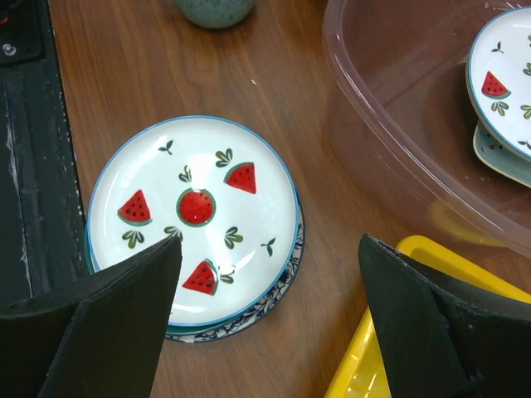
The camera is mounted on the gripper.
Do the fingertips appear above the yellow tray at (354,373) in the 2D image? yes
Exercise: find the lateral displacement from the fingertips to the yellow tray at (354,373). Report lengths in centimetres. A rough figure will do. right: 7
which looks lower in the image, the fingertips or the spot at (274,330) the spot at (274,330)
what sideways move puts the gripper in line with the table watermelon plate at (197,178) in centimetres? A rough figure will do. left: 7
